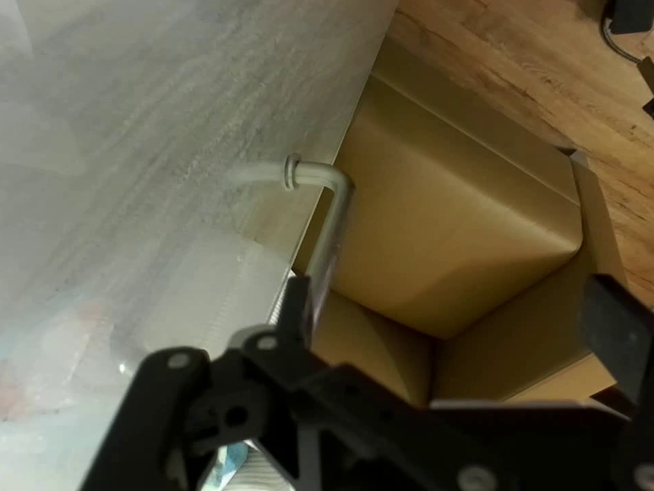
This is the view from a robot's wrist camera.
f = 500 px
Please tell me the depth of the surface at x=550, y=386 as seen from the camera.
Looks like 0.865 m.
How much distance separates the camera from the brown upholstered seat at x=460, y=232?
About 0.918 m from the camera.
Looking at this photo, what's the depth of the surface at x=543, y=90?
It's about 1.155 m away.
The surface at x=434, y=281 from the surface at x=550, y=386, distance?
The distance is about 0.295 m.
